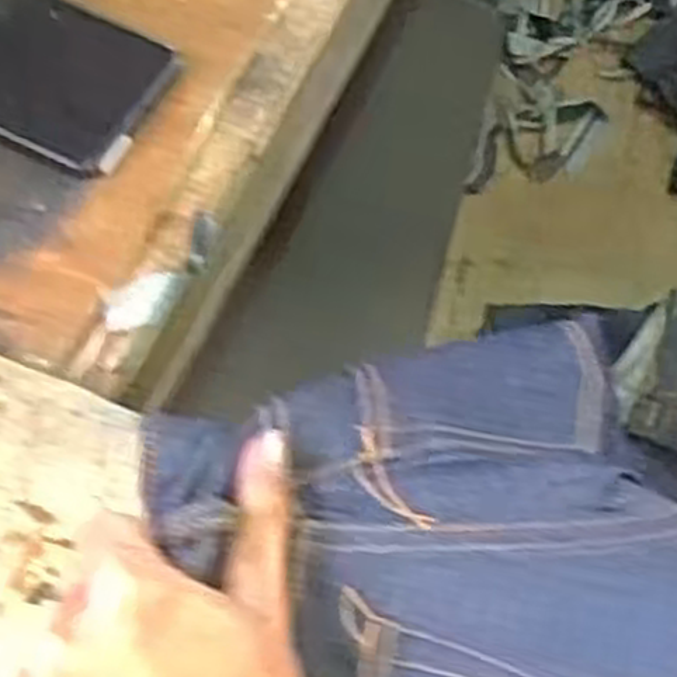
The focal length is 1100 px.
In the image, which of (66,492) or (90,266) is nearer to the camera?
(66,492)

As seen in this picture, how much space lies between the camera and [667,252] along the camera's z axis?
1448 millimetres

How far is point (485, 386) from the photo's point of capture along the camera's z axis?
467 mm

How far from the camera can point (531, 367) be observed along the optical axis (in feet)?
1.600

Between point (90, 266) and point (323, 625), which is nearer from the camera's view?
point (323, 625)

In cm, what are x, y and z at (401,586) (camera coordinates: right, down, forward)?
(2.3, 8.9, 39.1)

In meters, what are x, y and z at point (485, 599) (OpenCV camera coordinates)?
(0.053, 0.093, 0.387)

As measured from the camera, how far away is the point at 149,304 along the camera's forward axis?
1.577ft

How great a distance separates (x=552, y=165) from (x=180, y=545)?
1.226 m

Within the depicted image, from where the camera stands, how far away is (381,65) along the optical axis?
1502mm

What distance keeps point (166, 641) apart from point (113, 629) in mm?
16

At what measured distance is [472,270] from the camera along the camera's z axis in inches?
56.73

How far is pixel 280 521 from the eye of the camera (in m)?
0.391

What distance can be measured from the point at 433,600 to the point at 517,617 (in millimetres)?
30

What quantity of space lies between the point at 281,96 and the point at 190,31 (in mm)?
54

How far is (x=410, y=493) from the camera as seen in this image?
16.05 inches

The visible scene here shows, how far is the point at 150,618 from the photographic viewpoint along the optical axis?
0.335 m

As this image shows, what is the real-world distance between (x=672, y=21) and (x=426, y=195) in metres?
0.476

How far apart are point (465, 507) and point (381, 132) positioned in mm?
1144

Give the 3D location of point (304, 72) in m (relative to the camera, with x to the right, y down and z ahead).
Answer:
(-0.015, -0.128, 0.541)
